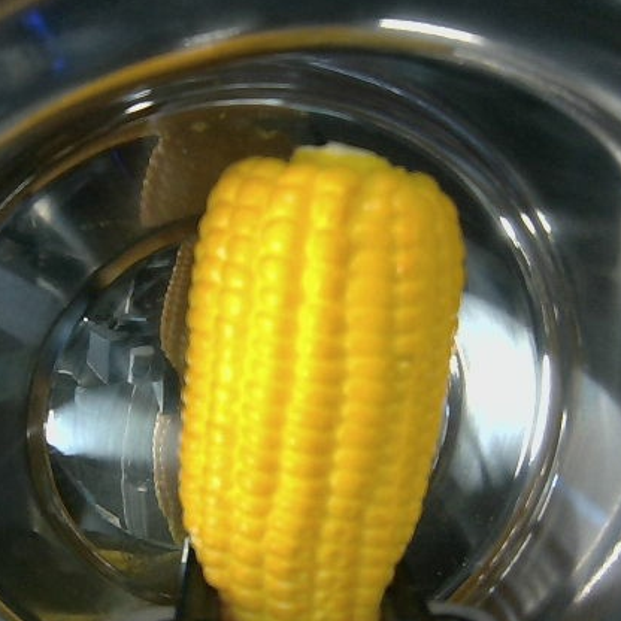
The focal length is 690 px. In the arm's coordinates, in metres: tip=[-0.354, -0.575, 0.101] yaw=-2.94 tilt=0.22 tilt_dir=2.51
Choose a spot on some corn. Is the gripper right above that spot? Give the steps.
Corn: at (327, 279)
Spot straight below the gripper: (287, 575)
Gap right in the image ≈ 0.000 m
Gap up in the image ≈ 0.075 m
Image right, in the arm's axes = (cos(yaw), sin(yaw)) = (cos(-2.94), sin(-2.94)) = (-0.980, -0.200)
Image up, in the arm's axes = (-sin(yaw), cos(yaw)) = (0.200, -0.980)
Move = gap right × image right + gap up × image up = 0.000 × (-0.980, -0.200) + 0.075 × (0.200, -0.980) = (0.015, -0.073) m
Target = tip + move = (-0.354, -0.575) + (0.015, -0.073) = (-0.339, -0.648) m
Length of the move = √(0.015² + (-0.073)²) = 0.075 m
Lined up (within 0.02 m)? 0.075 ≥ 0.02, so no
